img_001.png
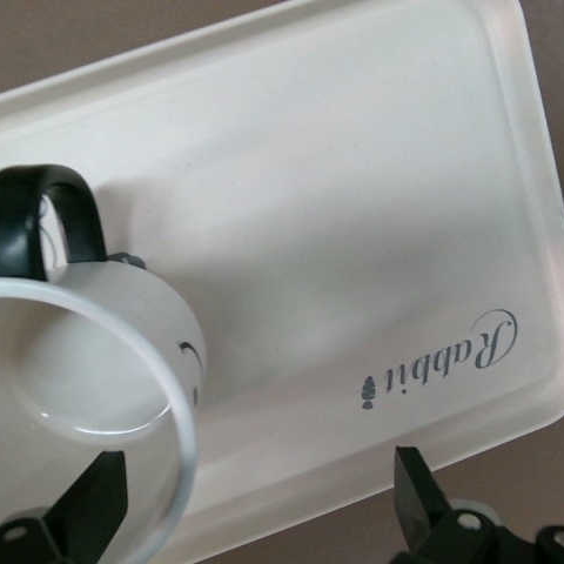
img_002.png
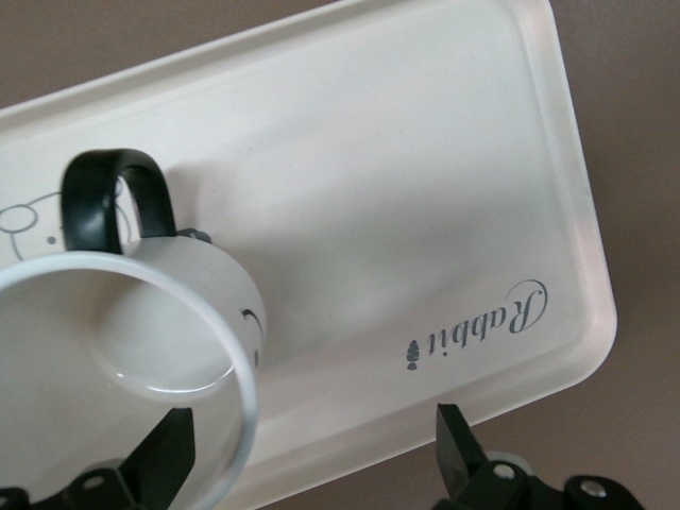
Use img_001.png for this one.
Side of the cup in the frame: left.
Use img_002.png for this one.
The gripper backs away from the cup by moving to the right.
